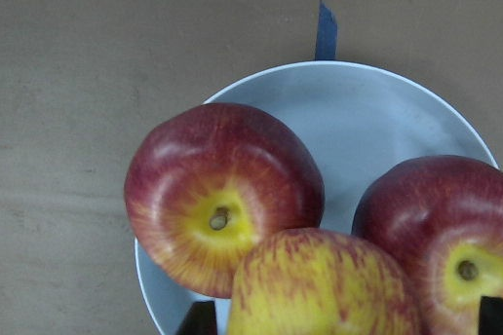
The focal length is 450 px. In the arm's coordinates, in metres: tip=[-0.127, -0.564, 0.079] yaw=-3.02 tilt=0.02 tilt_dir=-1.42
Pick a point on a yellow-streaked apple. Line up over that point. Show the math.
Yellow-streaked apple: pixel (329, 313)
Going straight down, the gripper lands at: (335, 243)
Error right in the picture ≈ -0.007 m
Error up in the picture ≈ 0.020 m (measured in the arm's xy plane; from this camera angle, the point appears below the landing spot)
Picture right, in the arm's axes = (cos(yaw), sin(yaw)) = (cos(-3.02), sin(-3.02)) = (-0.993, -0.121)
Picture up, in the arm's axes = (-sin(yaw), cos(yaw)) = (0.121, -0.993)
Move = error right × picture right + error up × picture up = -0.007 × (-0.993, -0.121) + 0.020 × (0.121, -0.993) = (0.009, -0.019) m
Target = tip + move = (-0.127, -0.564) + (0.009, -0.019) = (-0.118, -0.583) m
Length of the move = √(0.009² + (-0.019)²) = 0.021 m
Lined up to begin with (within 0.02 m)? 0.021 ≥ 0.02, so no
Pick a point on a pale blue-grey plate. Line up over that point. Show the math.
Pale blue-grey plate: pixel (369, 110)
Going straight down, the gripper lands at: (335, 243)
Error right in the picture ≈ 0.018 m
Error up in the picture ≈ 0.069 m
Picture right, in the arm's axes = (cos(yaw), sin(yaw)) = (cos(-3.02), sin(-3.02)) = (-0.993, -0.121)
Picture up, in the arm's axes = (-sin(yaw), cos(yaw)) = (0.121, -0.993)
Move = error right × picture right + error up × picture up = 0.018 × (-0.993, -0.121) + 0.069 × (0.121, -0.993) = (-0.010, -0.071) m
Target = tip + move = (-0.127, -0.564) + (-0.010, -0.071) = (-0.137, -0.635) m
Length of the move = √((-0.010)² + (-0.071)²) = 0.072 m
Lined up to begin with (within 0.02 m)? 0.072 ≥ 0.02, so no
